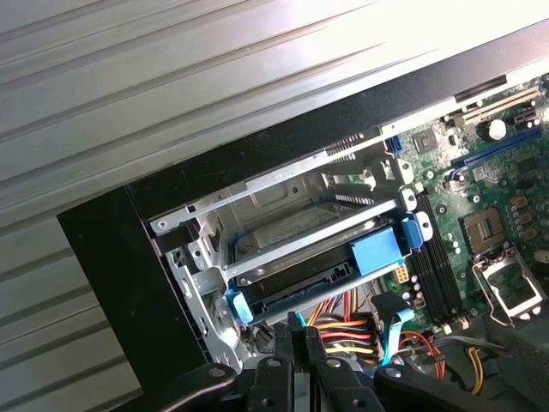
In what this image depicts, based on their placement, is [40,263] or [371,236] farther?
[40,263]

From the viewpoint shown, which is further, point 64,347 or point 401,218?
point 64,347

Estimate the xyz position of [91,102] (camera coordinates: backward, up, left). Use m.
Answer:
(-0.321, 0.103, 0.175)

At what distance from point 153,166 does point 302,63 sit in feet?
0.594

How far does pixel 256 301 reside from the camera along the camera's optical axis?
19.4cm

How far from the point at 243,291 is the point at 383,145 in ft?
0.377

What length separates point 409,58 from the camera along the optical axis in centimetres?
35.4

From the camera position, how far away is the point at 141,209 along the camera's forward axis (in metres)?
0.162

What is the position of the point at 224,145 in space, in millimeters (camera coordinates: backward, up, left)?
(-163, 31, 24)

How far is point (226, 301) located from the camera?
188 millimetres

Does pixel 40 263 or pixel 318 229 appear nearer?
pixel 318 229

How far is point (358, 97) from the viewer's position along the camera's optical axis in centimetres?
17.0

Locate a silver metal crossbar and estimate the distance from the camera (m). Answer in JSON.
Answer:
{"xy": [301, 245], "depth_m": 0.195}

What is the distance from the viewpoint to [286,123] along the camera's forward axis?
0.166m

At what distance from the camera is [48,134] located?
319 millimetres

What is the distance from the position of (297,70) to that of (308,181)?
112 mm

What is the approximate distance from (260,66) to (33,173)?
243 millimetres

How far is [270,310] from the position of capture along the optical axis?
0.202m
